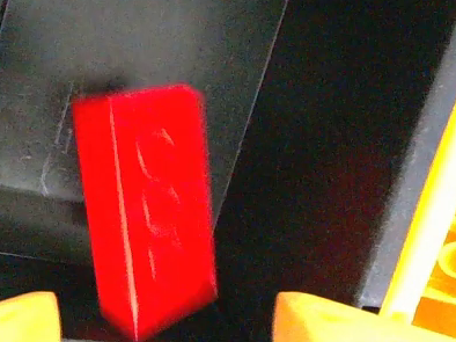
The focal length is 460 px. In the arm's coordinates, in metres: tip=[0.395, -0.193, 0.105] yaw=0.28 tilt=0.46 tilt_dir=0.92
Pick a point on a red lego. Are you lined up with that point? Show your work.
Red lego: pixel (145, 203)
Where the gripper would land: (112, 244)
Gap right in the image ≈ 0.010 m
Gap up in the image ≈ 0.011 m
Image right, in the arm's axes = (cos(yaw), sin(yaw)) = (cos(0.28), sin(0.28)) = (0.961, 0.276)
Image up, in the arm's axes = (-sin(yaw), cos(yaw)) = (-0.276, 0.961)
Move = gap right * image right + gap up * image up = 0.010 * (0.961, 0.276) + 0.011 * (-0.276, 0.961) = (0.007, 0.013) m
Target = tip + move = (0.395, -0.193) + (0.007, 0.013) = (0.402, -0.180) m
Length of the move = sqrt(0.007^2 + 0.013^2) = 0.015 m
Lined up (within 0.02 m)? 0.015 < 0.02, so yes
